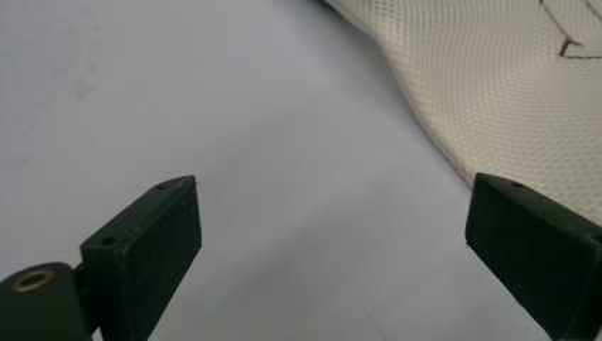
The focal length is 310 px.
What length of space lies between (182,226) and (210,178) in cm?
8.3

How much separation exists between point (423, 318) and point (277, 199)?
3.22 inches

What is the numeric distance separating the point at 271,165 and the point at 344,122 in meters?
0.05

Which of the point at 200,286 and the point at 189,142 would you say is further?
the point at 189,142

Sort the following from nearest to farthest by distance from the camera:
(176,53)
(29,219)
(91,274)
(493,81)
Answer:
(91,274) → (29,219) → (493,81) → (176,53)

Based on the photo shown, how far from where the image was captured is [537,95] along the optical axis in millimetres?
174

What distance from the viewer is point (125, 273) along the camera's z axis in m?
0.06

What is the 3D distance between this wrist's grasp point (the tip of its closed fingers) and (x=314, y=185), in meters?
0.04

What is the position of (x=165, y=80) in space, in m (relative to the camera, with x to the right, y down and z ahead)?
(-0.089, -0.059, 0.201)

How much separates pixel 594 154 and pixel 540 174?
2.8 centimetres

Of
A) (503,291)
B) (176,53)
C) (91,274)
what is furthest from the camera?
(176,53)

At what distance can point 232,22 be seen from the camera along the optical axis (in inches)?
9.04

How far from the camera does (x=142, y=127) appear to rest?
18.2 centimetres

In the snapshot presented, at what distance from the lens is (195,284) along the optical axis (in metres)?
0.13

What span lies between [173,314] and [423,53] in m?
0.18

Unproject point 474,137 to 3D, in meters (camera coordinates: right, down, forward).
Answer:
(0.092, -0.018, 0.163)

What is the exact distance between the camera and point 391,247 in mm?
139

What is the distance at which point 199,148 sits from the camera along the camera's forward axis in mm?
171

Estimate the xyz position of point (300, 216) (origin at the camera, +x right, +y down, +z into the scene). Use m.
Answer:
(0.000, 0.022, 0.148)

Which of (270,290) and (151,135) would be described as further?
(151,135)

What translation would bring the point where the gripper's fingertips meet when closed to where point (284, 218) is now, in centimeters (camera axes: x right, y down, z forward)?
(-1.7, 1.5, 3.5)

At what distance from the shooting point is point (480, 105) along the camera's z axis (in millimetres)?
172

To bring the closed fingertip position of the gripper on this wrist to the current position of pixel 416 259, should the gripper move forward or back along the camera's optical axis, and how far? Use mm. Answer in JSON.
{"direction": "forward", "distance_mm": 22}

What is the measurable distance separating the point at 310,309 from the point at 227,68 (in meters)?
0.15

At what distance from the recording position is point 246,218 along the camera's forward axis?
0.15 metres

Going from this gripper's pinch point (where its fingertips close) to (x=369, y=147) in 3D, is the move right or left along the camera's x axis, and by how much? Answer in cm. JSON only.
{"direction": "right", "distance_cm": 2.7}
